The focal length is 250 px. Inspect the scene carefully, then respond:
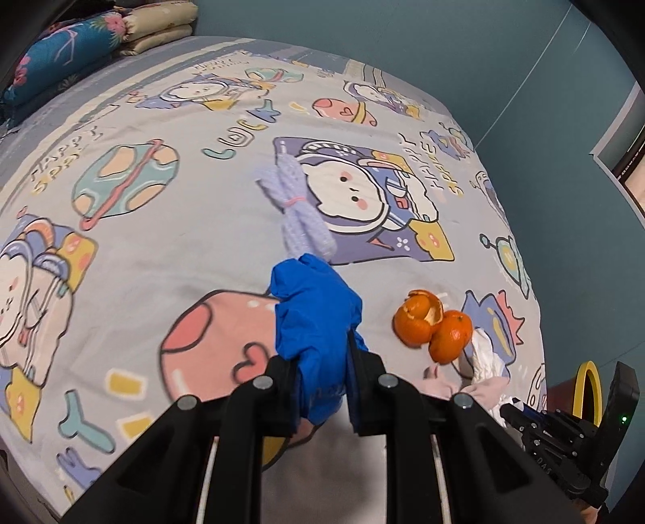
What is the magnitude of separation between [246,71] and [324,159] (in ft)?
1.641

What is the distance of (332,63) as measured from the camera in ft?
2.686

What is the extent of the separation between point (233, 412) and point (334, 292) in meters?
0.073

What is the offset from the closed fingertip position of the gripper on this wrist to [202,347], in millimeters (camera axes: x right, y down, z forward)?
(-99, 26, 52)

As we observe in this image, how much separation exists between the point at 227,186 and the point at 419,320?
0.269 m

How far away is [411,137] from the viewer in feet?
1.690

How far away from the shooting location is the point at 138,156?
0.263m

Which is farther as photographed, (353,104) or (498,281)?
(353,104)

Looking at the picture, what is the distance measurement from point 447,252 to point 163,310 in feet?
1.199

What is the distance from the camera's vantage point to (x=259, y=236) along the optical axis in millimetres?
258

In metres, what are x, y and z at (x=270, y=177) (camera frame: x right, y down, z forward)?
(-0.070, -0.128, 0.307)

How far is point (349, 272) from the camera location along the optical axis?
10.53 inches

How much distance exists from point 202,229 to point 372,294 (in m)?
0.196

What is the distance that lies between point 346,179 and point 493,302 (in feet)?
0.977

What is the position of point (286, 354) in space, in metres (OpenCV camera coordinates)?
(-0.014, 0.031, 0.092)

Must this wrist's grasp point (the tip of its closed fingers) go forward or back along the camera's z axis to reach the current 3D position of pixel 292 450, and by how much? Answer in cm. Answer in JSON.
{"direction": "forward", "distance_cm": 3.0}

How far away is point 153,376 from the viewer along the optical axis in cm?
15.4

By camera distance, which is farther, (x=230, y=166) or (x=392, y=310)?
(x=230, y=166)

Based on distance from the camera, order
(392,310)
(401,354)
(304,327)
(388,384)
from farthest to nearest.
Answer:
(392,310) → (401,354) → (304,327) → (388,384)

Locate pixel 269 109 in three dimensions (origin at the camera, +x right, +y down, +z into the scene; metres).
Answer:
(-0.106, -0.325, 0.405)

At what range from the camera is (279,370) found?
0.083 meters

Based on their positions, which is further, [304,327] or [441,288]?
[441,288]

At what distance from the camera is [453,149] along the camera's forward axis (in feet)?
1.911

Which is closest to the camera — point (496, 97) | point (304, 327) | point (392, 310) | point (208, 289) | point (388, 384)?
point (388, 384)

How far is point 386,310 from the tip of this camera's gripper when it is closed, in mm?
143

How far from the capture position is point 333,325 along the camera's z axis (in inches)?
4.17

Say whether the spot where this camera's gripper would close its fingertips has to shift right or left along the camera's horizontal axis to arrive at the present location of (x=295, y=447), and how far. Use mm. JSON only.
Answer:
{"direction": "left", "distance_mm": 22}
